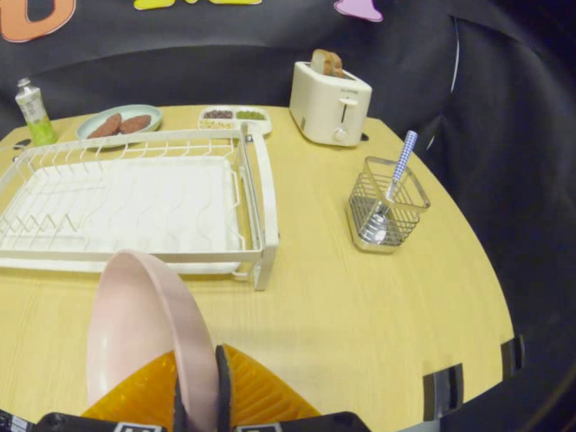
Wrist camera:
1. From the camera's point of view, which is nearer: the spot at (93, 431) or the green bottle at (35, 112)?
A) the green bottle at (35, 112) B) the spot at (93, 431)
B
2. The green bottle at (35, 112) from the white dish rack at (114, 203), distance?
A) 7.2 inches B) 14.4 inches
B
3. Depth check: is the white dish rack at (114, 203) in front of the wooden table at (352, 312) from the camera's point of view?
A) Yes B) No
B
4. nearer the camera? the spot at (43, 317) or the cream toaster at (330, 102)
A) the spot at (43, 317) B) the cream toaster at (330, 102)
A
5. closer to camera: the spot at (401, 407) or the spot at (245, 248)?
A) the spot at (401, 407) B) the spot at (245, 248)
A
